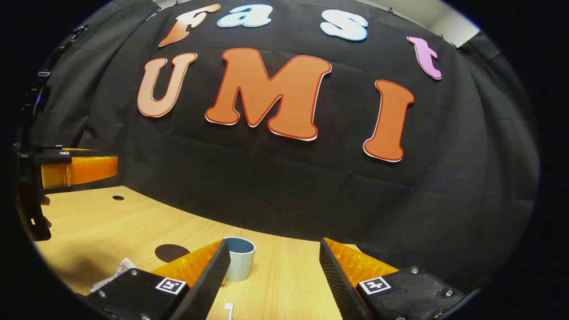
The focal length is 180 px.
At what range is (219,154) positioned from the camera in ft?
1.892

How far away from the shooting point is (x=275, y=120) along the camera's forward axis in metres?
0.547

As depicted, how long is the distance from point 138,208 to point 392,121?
979 millimetres

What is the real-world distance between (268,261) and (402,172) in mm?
557

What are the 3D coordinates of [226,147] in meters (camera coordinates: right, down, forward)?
(-0.193, -0.048, 0.572)

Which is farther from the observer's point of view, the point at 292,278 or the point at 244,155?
the point at 244,155

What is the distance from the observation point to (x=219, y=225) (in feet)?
1.938

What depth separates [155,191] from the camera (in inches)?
24.16

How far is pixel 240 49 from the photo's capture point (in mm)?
510

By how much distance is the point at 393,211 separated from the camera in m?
0.567

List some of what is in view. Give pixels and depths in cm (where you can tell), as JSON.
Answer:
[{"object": "toothpaste", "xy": [112, 278]}, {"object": "coaster", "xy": [171, 251], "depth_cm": 32.7}, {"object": "cup", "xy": [239, 258], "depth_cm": 29.0}, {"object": "pale wooden desktop", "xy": [283, 300], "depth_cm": 25.7}]

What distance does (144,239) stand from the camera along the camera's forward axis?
321 millimetres

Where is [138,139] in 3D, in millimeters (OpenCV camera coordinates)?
(-632, -109, 582)

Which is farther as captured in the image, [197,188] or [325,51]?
[197,188]

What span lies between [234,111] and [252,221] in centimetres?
43.9

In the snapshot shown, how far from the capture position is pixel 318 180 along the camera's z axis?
22.56 inches

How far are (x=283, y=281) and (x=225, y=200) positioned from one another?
38.3 cm

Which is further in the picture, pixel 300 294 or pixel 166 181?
pixel 166 181
